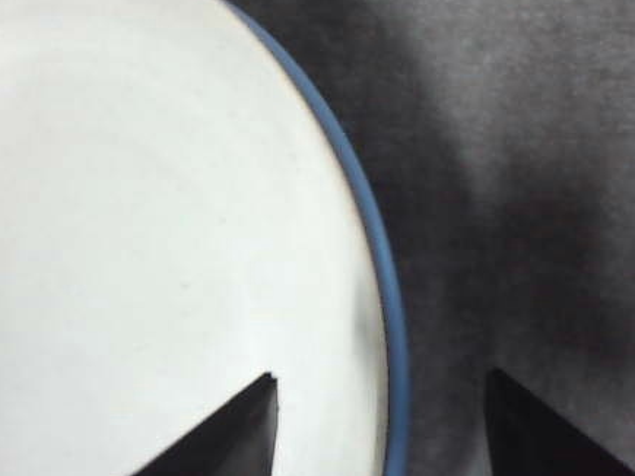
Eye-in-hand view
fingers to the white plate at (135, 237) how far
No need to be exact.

3 inches

